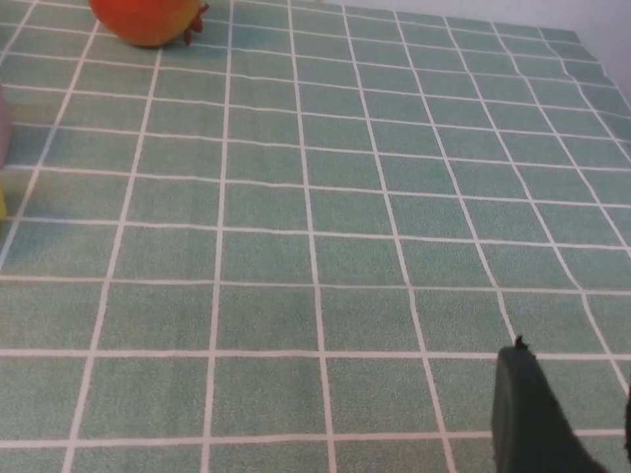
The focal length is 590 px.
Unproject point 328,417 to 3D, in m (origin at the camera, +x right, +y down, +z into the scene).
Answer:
(0.006, 0.074, 0.243)

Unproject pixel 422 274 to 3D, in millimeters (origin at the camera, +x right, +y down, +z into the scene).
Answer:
(56, 20, 311)

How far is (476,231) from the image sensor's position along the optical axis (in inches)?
13.47

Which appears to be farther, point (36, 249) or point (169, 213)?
point (169, 213)

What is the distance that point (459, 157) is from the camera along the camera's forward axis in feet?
1.30

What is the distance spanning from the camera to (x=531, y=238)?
1.127 feet

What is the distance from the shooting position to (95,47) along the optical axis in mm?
429

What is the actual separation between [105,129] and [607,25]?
1.547 feet

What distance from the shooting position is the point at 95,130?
1.187 ft

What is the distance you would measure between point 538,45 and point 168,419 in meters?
0.47

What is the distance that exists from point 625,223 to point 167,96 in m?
0.30

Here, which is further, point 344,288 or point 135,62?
point 135,62

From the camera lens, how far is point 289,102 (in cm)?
41.5

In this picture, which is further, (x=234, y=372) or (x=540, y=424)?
(x=234, y=372)

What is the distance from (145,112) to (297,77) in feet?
0.38

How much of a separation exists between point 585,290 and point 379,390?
0.456ft

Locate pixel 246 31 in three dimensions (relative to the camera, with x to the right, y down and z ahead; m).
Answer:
(-0.054, -0.162, 0.480)

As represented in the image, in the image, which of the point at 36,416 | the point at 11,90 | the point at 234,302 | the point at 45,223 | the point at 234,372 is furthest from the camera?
the point at 11,90

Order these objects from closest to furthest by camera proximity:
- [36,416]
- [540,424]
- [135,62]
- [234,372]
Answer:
[540,424], [36,416], [234,372], [135,62]

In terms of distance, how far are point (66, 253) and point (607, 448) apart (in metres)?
0.26

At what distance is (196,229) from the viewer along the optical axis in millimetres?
313

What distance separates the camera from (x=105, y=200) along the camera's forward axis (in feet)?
1.05

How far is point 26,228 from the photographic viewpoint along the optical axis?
29.7 centimetres
